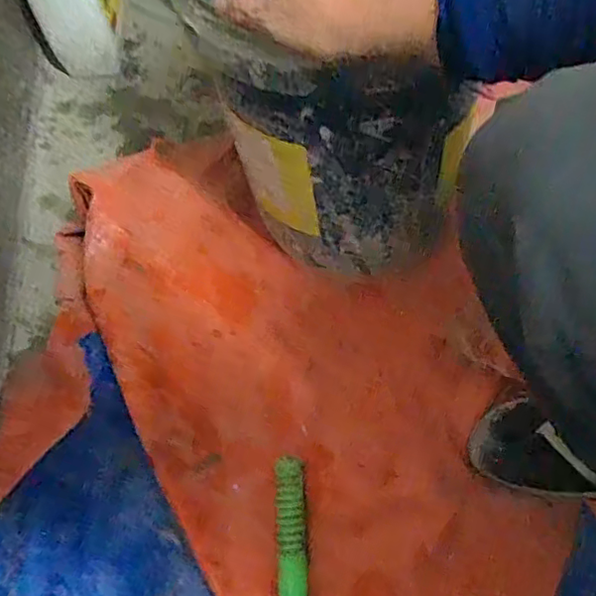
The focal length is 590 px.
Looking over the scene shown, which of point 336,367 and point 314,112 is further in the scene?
point 336,367

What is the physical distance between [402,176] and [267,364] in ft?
0.860

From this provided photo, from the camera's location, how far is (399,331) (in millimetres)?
679

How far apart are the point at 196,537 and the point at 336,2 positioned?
476 millimetres

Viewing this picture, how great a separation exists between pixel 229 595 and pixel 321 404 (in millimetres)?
227

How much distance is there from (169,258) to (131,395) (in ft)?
0.596

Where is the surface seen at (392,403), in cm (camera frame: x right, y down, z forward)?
(10.8, 12.1, 63.7)

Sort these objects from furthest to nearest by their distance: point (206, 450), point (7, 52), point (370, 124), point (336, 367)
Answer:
point (7, 52) → point (336, 367) → point (206, 450) → point (370, 124)

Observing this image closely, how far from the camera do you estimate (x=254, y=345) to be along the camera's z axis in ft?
2.364

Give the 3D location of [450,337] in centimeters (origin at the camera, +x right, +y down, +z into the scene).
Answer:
(17.5, 4.9, 65.0)

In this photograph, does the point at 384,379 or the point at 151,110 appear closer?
the point at 384,379

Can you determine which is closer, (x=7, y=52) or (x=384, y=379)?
(x=384, y=379)

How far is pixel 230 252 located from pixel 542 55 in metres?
0.451

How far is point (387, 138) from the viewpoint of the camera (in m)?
0.575

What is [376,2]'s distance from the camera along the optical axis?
0.446 metres

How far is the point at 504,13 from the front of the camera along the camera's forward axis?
406mm

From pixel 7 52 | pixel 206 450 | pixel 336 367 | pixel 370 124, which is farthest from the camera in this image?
pixel 7 52

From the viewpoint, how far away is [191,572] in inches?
22.70

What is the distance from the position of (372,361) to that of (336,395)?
57 mm

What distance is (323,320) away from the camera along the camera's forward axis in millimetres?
731

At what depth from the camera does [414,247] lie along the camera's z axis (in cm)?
68.8

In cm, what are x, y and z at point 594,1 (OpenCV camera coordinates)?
(18.0, -17.2, 37.2)

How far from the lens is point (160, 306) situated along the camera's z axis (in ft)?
2.329
